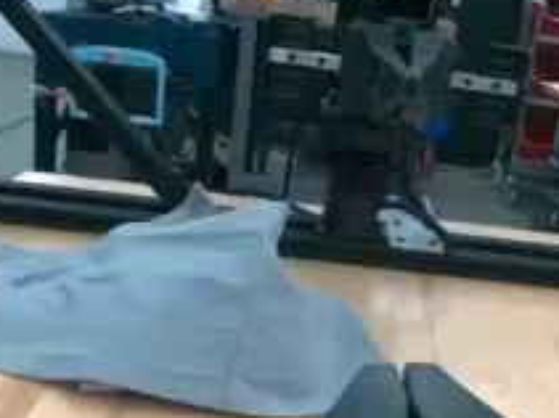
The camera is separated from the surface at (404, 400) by 91 millimeters.
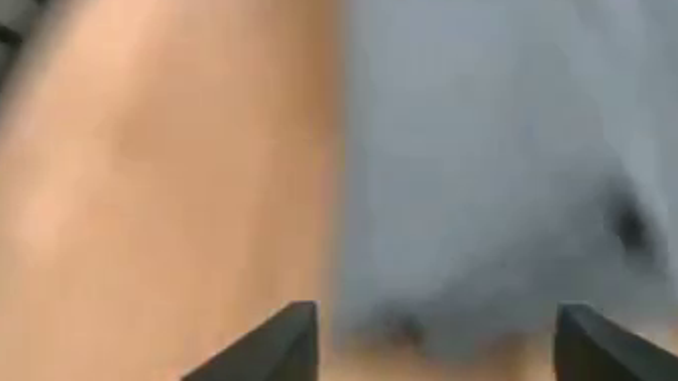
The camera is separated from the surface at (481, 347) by 157 millimeters.
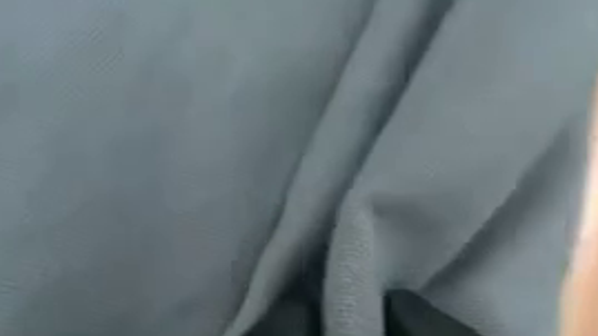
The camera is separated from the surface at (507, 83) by 130 millimeters.
